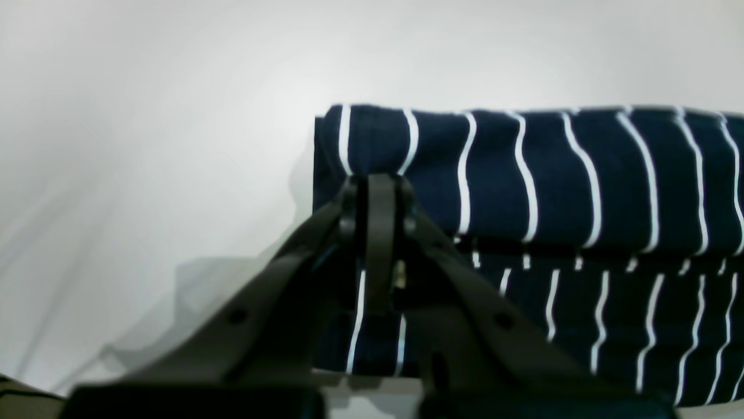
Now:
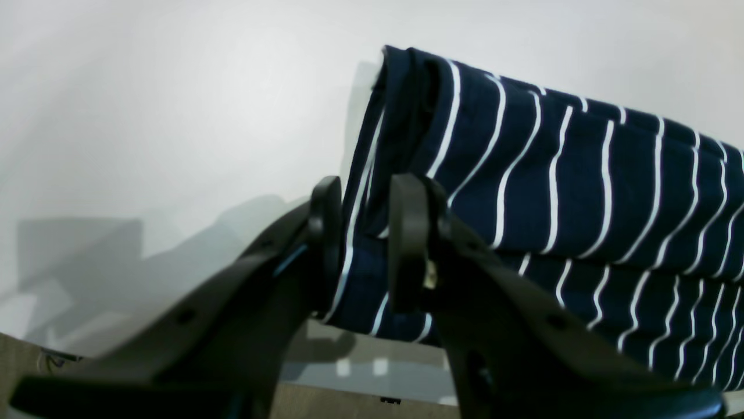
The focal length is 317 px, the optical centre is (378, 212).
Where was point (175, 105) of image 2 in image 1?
[173, 216]
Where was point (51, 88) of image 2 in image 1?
[93, 221]
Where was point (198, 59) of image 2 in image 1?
[183, 178]
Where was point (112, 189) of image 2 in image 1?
[140, 287]
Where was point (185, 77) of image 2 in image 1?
[176, 194]
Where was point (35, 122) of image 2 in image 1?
[86, 247]
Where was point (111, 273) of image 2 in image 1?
[148, 352]
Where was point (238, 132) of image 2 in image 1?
[220, 228]
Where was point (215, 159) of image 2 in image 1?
[207, 252]
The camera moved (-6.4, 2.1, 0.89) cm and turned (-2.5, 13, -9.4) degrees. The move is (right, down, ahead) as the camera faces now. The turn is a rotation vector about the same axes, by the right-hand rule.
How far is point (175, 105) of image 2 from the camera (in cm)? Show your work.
In image 1: (173, 216)
Lens distortion: small
Corrected for the turn = (173, 216) rotated by (2.5, -13, 9.4) degrees = (54, 154)
Disparity in x = 54 − 175 = -121 px
Pixels from centre = 54 − 378 = -324 px
Depth = (focal length × move right − pixels from centre × move ahead) / disparity = (317 × (-6.4) − (-324) × 0.89) / (-121) = (-2028.8 − (-288.36)) / (-121) = -1740.44 / (-121) = 14.4 cm
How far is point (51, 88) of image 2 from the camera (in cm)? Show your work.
In image 1: (93, 221)
Lens distortion: too large to triangulate
Estimated depth ≈ 13.5 cm
